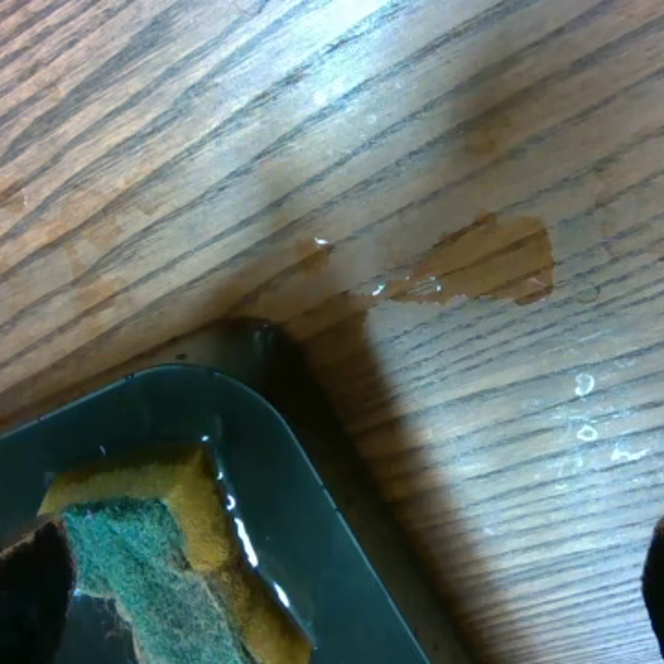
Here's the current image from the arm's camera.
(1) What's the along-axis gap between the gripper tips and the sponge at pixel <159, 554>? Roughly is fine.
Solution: 5 centimetres
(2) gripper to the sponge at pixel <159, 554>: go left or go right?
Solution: left
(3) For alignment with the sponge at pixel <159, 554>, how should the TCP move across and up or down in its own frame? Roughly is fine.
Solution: left by 6 centimetres / down by 6 centimetres
